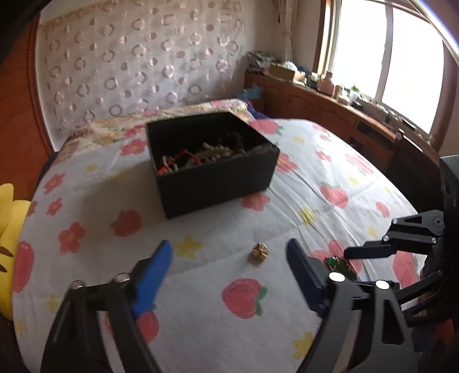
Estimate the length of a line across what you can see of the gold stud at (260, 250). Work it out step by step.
Actual size ≈ 1.7 cm
Opposite edges: (256, 261), (263, 243)
Apparent size = √((263 - 256)² + (261 - 243)²) = 19 px
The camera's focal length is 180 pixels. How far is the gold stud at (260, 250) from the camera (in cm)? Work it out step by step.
Depth = focal length × actual size / apparent size = 180 × 1.7 / 19 = 16.1 cm
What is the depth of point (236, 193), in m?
0.191
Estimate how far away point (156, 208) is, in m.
0.179
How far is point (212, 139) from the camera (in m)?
0.259
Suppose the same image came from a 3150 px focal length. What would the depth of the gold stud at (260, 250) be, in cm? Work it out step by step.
Depth = focal length × actual size / apparent size = 3150 × 1.7 / 19 = 281.8 cm
